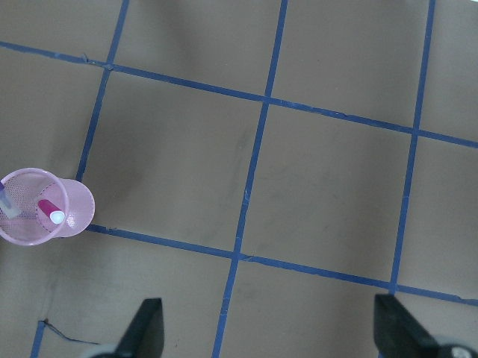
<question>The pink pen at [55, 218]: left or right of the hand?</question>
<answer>left</answer>
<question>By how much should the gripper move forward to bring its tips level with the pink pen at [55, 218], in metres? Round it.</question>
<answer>0.23</answer>
